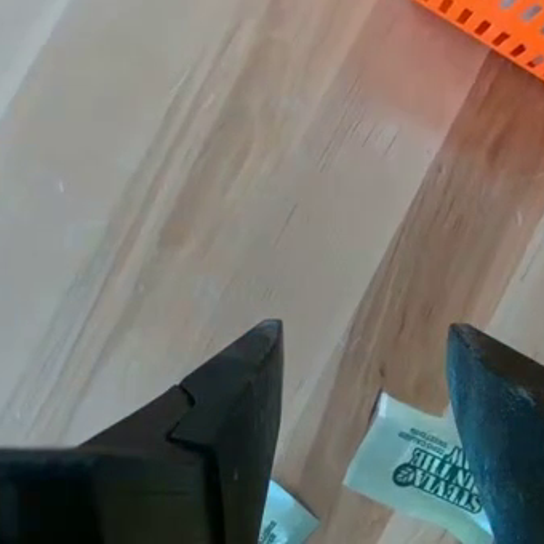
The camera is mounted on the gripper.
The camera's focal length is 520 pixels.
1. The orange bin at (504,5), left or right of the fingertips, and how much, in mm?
41 millimetres to the right, approximately.
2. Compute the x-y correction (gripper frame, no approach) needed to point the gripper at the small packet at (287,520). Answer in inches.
Go 0.9 inches to the left and 3.3 inches down.
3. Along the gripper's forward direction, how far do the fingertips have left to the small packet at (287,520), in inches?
1.4 inches along the approach axis.
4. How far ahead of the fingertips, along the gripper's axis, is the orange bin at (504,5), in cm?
Looks like 6.7 centimetres.
